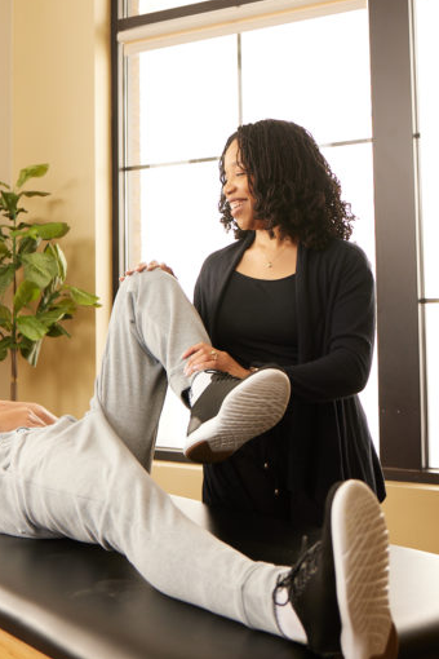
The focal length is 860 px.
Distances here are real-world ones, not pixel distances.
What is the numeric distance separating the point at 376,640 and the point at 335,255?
98 centimetres

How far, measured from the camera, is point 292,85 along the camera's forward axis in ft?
10.0

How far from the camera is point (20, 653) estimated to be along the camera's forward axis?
124 cm

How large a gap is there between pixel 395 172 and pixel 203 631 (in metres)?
2.02

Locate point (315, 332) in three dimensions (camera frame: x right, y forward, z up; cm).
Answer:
(20, 180, 0)

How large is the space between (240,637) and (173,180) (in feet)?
7.98

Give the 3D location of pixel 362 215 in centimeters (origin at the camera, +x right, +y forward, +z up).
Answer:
(48, 295, 39)

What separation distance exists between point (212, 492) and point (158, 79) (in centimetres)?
200

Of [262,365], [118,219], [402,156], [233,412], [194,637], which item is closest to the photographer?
[194,637]

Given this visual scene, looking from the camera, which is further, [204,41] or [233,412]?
[204,41]

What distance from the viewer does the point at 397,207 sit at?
112 inches

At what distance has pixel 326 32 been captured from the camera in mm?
3001

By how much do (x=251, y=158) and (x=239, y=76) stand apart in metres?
1.37

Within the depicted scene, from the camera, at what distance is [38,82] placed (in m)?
3.42

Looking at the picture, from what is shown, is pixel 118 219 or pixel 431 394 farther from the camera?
pixel 118 219

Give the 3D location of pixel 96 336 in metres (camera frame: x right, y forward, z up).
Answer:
(-0.47, 3.30, -0.03)

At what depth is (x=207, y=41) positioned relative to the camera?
3.23 meters

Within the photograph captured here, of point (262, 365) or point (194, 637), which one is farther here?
point (262, 365)

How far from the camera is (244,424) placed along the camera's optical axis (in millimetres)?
1476

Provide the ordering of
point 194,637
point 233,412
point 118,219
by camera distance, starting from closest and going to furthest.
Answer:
1. point 194,637
2. point 233,412
3. point 118,219

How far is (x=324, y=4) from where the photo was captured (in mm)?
2935

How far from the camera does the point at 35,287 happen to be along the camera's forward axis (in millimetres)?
3021

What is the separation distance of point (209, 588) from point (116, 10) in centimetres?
277
